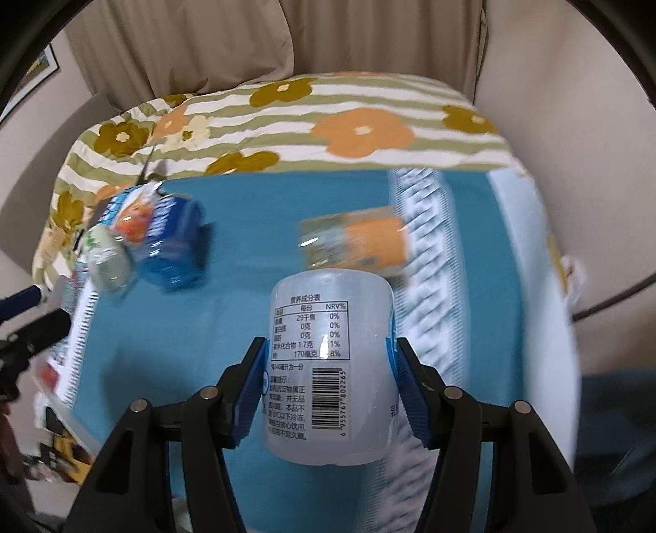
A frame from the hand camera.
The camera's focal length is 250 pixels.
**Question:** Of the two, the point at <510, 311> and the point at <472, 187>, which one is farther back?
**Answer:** The point at <472, 187>.

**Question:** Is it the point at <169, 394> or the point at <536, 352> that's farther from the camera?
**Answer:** The point at <169, 394>.

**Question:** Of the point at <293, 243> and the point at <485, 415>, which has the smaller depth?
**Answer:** The point at <485, 415>.

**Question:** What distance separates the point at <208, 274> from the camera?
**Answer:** About 24.5cm.

